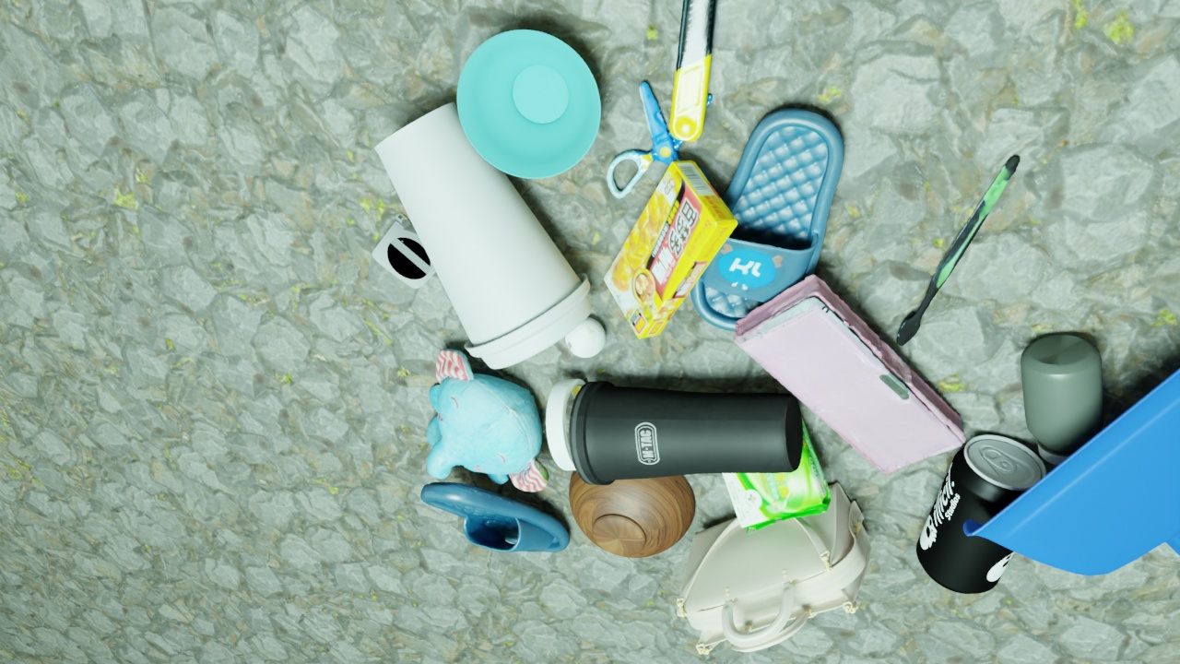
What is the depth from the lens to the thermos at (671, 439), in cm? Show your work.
Opposite edges: (569, 432), (802, 432)
True size across the line of sight: about 22.6 cm
Size in the image = 802 - 569 = 233 px
Focal length: about 850 px
Depth = focal length * true size / size in the image = 850 * 22.6 / 233 = 82.4 cm
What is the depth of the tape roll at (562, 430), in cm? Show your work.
Opposite edges: (571, 378), (561, 469)
True size across the line of sight: about 9.5 cm
Size in the image = sqrt((571 - 561)^2 + (469 - 378)^2) = 92 px
Depth = focal length * true size / size in the image = 850 * 9.5 / 92 = 87.8 cm
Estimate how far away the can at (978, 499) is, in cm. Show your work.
Opposite edges: (1011, 438), (946, 588)
True size across the line of sight: about 15.6 cm
Size in the image = sqrt((1011 - 946)^2 + (588 - 438)^2) = 163 px
Depth = focal length * true size / size in the image = 850 * 15.6 / 163 = 81.3 cm
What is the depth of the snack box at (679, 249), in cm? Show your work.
Opposite edges: (711, 185), (621, 311)
True size across the line of sight: about 13.6 cm
Size in the image = sqrt((711 - 621)^2 + (311 - 185)^2) = 155 px
Depth = focal length * true size / size in the image = 850 * 13.6 / 155 = 74.6 cm
